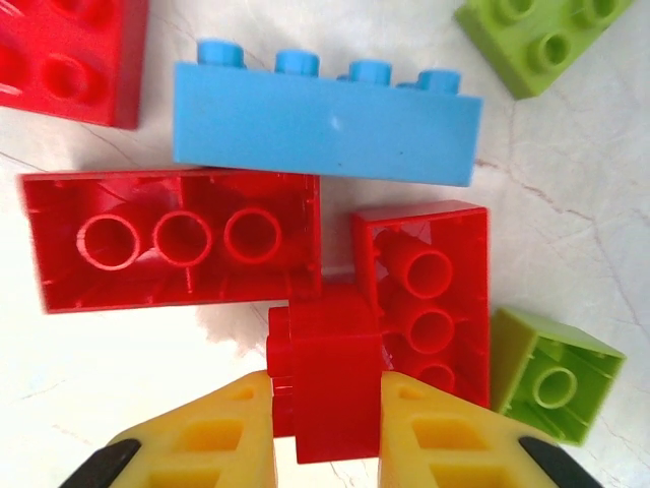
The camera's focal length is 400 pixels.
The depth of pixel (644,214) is 13.2 centimeters.
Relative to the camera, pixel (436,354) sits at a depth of 11.4 centimeters.
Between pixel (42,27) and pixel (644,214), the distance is 17.6 centimeters.
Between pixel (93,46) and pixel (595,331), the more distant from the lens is pixel (595,331).
